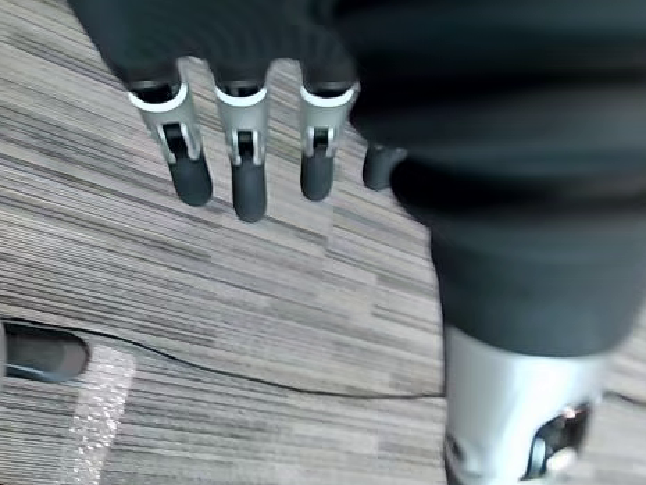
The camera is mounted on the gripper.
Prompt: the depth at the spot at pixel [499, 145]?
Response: Its depth is about 52 millimeters.

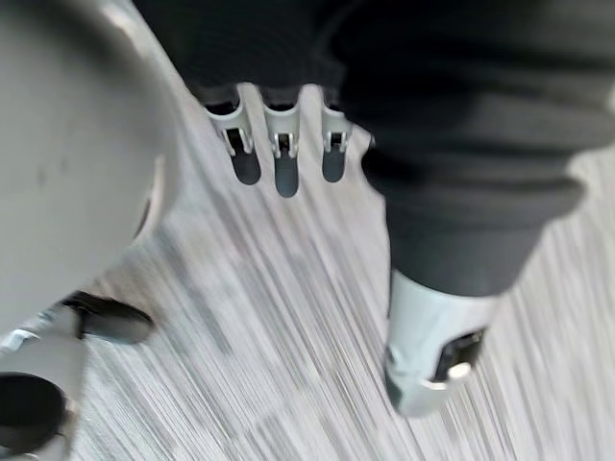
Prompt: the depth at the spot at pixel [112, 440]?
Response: Its depth is about 517 millimeters.

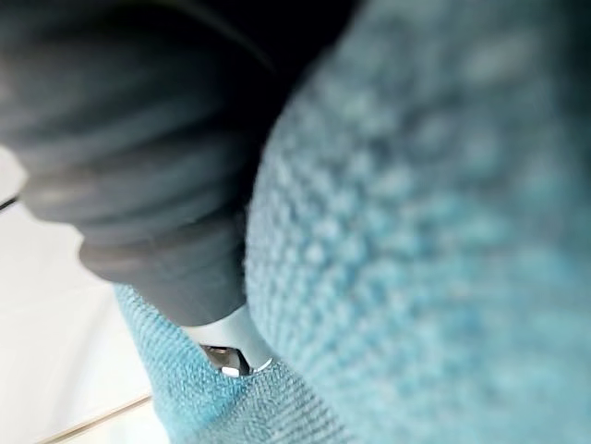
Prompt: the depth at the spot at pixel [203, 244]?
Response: Its depth is about 76 millimeters.

